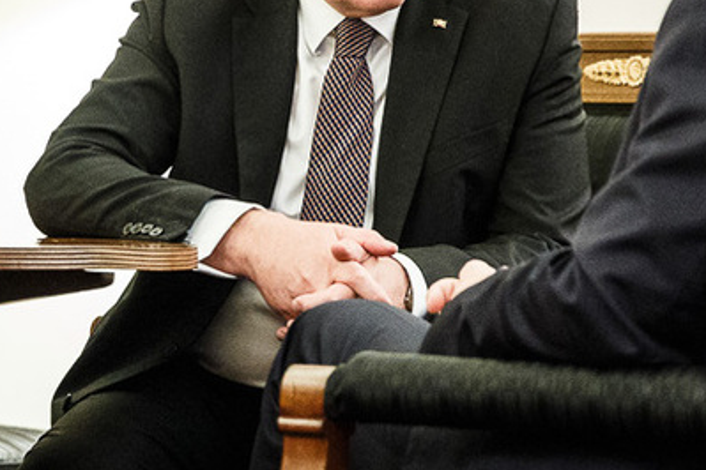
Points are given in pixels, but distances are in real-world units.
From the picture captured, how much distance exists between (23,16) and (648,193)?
3.01 meters

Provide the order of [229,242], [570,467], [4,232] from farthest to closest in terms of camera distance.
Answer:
1. [4,232]
2. [229,242]
3. [570,467]

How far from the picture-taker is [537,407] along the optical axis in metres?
1.79

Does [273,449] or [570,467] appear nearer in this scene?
[570,467]

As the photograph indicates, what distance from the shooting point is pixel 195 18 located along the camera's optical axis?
2902 millimetres

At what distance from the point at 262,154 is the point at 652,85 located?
41.6 inches

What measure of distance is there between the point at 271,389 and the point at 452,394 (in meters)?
0.40

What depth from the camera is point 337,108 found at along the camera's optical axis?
283 cm

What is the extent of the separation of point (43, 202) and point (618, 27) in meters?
2.70

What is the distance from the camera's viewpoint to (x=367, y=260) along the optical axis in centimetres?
255

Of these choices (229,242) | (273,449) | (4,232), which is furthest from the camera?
(4,232)

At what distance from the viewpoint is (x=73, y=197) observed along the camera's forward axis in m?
2.64

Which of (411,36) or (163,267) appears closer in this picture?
(163,267)

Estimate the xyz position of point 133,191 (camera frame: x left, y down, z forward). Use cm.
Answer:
(31, -6, 261)

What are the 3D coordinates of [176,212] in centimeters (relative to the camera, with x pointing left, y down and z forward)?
(24, -3, 255)

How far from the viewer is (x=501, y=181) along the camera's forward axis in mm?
2871

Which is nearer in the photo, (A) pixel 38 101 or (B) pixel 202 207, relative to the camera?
(B) pixel 202 207

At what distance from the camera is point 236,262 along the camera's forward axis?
8.40 ft

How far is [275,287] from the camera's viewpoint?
253 centimetres

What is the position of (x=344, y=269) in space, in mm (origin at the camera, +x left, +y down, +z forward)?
(12, 46, 2494)

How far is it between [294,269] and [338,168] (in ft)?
1.07

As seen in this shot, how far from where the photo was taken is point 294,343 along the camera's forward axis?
220cm

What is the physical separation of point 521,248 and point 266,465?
745mm
